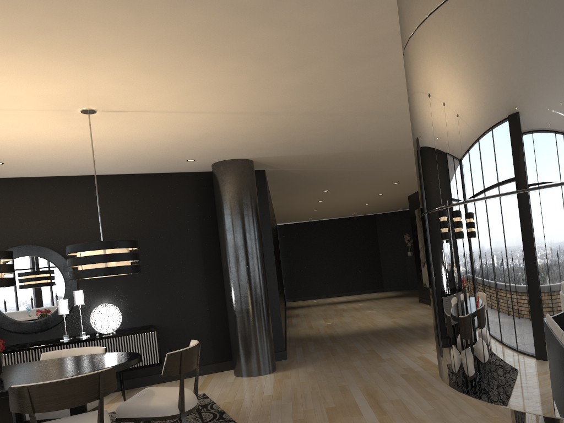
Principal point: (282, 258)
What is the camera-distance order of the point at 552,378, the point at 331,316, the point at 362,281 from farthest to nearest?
1. the point at 362,281
2. the point at 331,316
3. the point at 552,378

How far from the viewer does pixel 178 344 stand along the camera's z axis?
6395 millimetres

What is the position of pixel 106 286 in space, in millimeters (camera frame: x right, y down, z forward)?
(-2209, 359, 6103)

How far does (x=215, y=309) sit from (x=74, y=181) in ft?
7.92

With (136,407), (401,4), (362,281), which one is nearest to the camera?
(401,4)

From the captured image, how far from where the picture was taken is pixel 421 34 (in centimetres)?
156

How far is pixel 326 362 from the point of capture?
6.43m

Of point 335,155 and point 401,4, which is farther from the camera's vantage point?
point 335,155

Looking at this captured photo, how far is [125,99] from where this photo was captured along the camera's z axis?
3692mm

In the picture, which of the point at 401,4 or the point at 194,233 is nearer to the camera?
the point at 401,4

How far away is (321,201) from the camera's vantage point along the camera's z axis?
11509mm

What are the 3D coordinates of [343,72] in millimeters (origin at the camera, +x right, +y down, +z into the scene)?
(459, -1387, 3633)

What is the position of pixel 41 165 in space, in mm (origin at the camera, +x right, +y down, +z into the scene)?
(-2661, -1025, 5381)

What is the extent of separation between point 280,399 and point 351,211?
10812mm

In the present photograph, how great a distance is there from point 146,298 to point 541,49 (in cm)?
570

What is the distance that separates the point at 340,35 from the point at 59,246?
441 centimetres

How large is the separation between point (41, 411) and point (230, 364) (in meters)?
3.75

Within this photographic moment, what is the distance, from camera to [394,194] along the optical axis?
11697 millimetres

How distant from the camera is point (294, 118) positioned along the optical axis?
4.67 meters

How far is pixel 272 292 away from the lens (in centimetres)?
692

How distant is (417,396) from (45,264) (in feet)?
14.7

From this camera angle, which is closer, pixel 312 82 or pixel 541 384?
pixel 541 384

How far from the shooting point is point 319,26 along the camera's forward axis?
287 centimetres
